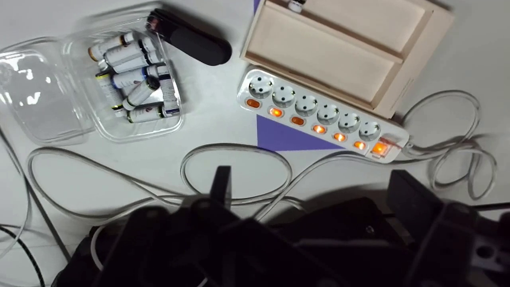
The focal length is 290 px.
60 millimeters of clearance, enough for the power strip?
no

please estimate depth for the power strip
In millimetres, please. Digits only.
497

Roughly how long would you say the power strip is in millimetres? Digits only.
309

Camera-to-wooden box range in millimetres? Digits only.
484

